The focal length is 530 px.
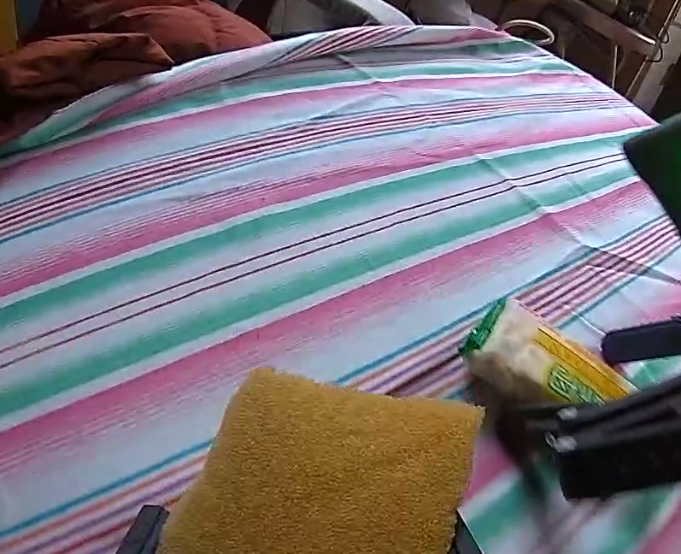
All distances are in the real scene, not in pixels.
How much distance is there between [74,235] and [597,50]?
2011 millimetres

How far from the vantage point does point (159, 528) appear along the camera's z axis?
0.304 feet

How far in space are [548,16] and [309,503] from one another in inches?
72.08

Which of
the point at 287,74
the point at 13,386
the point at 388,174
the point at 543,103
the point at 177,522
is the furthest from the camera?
the point at 543,103

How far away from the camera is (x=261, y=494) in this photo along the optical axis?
3.70 inches

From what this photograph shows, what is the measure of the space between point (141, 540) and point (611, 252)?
34.4 centimetres

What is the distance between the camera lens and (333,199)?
0.30 meters

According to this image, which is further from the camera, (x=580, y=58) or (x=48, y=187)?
(x=580, y=58)

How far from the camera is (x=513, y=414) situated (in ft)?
0.71

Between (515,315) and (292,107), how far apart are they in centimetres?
22.8

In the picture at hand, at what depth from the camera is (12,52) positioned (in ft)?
0.97

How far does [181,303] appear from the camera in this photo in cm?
22.8

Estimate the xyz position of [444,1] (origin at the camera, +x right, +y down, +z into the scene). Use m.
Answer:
(0.221, -0.579, 0.970)

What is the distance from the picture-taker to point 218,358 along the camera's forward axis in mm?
211

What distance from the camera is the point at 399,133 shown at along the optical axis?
0.37 meters

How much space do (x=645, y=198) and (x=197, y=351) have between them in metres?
0.41

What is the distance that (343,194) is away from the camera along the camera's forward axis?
30.8 cm

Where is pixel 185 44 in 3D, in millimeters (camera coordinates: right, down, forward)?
(-154, -251, 500)

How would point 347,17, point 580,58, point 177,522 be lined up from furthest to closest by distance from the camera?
point 580,58
point 347,17
point 177,522

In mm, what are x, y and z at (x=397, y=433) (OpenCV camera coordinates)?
(13, 33, 108)

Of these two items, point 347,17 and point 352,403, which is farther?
point 347,17

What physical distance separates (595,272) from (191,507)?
301 mm

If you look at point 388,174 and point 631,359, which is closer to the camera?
point 631,359
